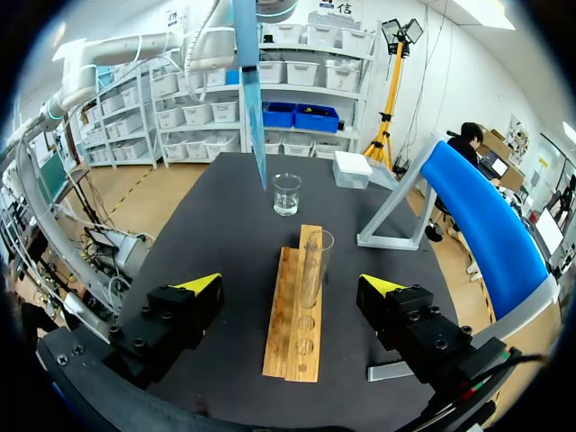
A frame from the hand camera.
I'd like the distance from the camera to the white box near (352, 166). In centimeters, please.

54.5 centimeters

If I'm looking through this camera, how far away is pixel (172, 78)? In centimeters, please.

133.0 centimeters

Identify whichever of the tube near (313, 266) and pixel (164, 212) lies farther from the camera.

Pixel (164, 212)

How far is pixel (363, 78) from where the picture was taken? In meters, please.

1.585 meters

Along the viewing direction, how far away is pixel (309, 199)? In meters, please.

0.515 meters

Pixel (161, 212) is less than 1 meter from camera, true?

No

